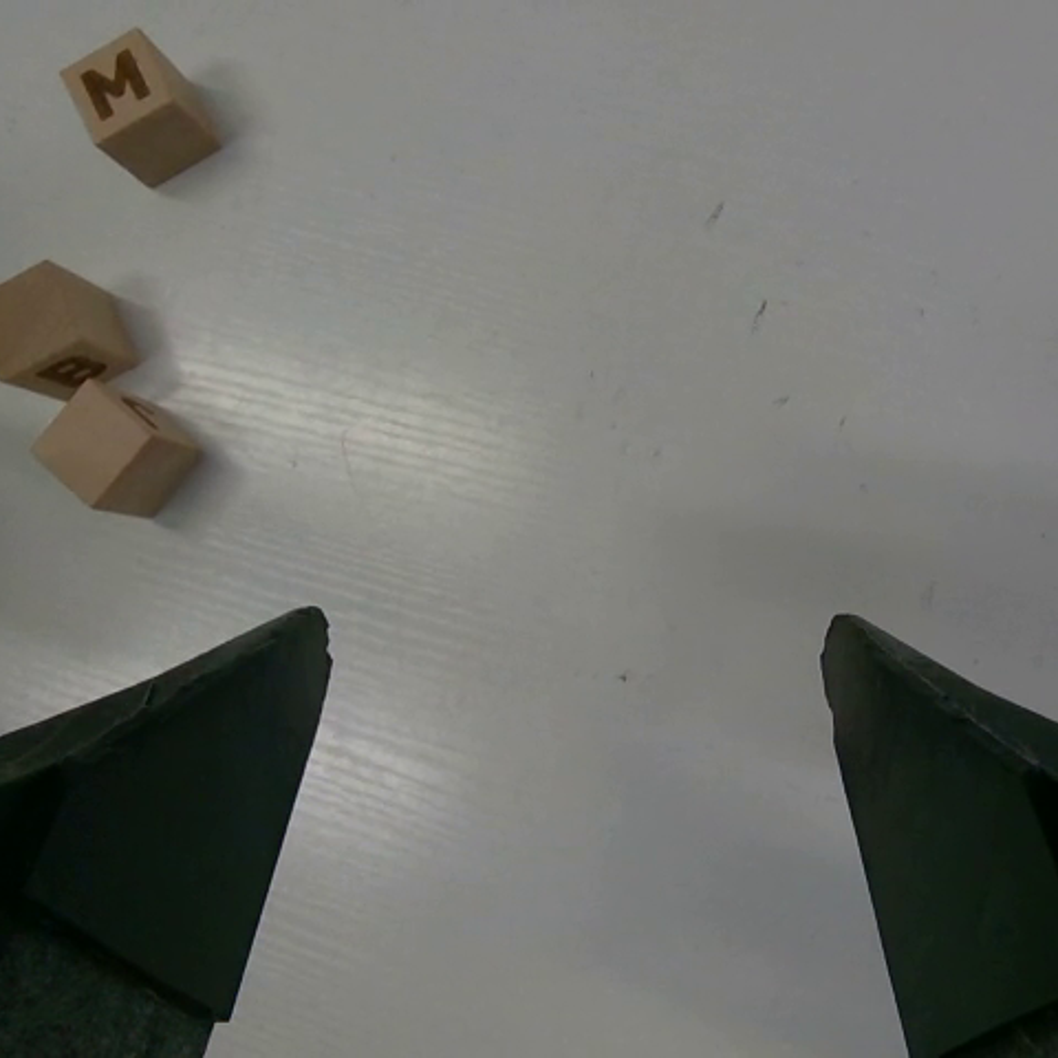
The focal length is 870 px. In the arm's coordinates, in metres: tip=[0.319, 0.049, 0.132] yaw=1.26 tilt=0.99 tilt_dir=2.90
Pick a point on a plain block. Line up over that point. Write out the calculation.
Plain block: pixel (49, 325)
Spot straight below the gripper: (631, 627)
Offset right in the image ≈ -0.178 m
Offset up in the image ≈ 0.093 m
Image right, in the arm's axes = (cos(yaw), sin(yaw)) = (cos(1.26), sin(1.26)) = (0.306, 0.952)
Image up, in the arm's axes = (-sin(yaw), cos(yaw)) = (-0.952, 0.306)
Move = offset right * image right + offset up * image up = -0.178 * (0.306, 0.952) + 0.093 * (-0.952, 0.306) = (-0.143, -0.141) m
Goal = tip + move = (0.319, 0.049) + (-0.143, -0.141) = (0.176, -0.092) m
Distance to move = sqrt((-0.143)^2 + (-0.141)^2) = 0.201 m
Lined up before the move (within 0.02 m)? 0.201 >= 0.02, so no
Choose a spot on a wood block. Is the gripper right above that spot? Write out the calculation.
Wood block: pixel (137, 104)
Spot straight below the gripper: (631, 627)
Offset right in the image ≈ -0.152 m
Offset up in the image ≈ 0.162 m
Image right, in the arm's axes = (cos(yaw), sin(yaw)) = (cos(1.26), sin(1.26)) = (0.306, 0.952)
Image up, in the arm's axes = (-sin(yaw), cos(yaw)) = (-0.952, 0.306)
Move = offset right * image right + offset up * image up = -0.152 * (0.306, 0.952) + 0.162 * (-0.952, 0.306) = (-0.201, -0.095) m
Goal = tip + move = (0.319, 0.049) + (-0.201, -0.095) = (0.118, -0.046) m
Distance to move = sqrt((-0.201)^2 + (-0.095)^2) = 0.222 m
Lined up (within 0.02 m)? 0.222 >= 0.02, so no
